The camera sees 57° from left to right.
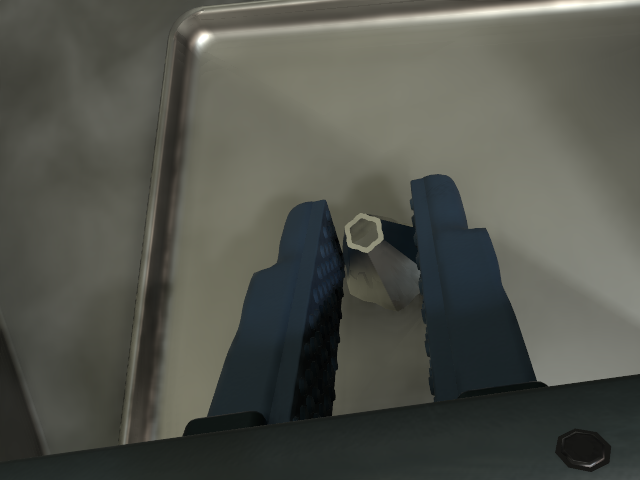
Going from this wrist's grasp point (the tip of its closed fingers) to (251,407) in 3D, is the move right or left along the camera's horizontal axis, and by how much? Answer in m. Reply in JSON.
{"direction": "left", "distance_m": 0.025}

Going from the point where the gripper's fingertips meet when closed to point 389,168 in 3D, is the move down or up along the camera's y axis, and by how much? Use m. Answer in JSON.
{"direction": "up", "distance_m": 0.019}

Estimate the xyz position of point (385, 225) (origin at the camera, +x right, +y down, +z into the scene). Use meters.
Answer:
(0.014, -0.003, 0.123)

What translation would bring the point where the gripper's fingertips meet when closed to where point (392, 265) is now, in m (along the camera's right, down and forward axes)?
(0.002, 0.010, -0.020)

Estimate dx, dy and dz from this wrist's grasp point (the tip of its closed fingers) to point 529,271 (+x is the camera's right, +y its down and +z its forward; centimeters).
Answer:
(4.9, 1.4, 2.6)

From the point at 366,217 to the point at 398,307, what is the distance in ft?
0.13

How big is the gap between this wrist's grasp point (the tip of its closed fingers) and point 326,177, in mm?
53

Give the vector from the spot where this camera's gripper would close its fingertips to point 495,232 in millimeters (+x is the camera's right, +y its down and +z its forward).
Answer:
(40, 2, 31)

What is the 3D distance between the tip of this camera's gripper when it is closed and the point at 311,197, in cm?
5.3

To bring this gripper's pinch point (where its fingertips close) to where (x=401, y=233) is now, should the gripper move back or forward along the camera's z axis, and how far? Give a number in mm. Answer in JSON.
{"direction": "back", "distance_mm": 19}

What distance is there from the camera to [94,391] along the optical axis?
211mm

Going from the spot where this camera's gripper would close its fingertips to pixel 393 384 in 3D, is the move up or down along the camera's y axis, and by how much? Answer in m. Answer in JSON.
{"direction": "down", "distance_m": 0.049}

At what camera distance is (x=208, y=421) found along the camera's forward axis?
86 mm

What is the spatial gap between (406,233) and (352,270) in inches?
0.60

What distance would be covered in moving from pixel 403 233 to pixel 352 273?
1.5 cm

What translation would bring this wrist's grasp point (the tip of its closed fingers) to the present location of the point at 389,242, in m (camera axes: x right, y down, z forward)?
(0.000, 0.005, -0.029)

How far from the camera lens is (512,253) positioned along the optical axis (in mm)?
181

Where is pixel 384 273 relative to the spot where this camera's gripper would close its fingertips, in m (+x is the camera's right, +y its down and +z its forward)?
(0.000, 0.012, -0.020)

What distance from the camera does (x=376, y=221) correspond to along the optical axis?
4.78 inches

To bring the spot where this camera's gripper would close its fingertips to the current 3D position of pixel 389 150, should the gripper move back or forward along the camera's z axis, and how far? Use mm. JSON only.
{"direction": "forward", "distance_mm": 45}
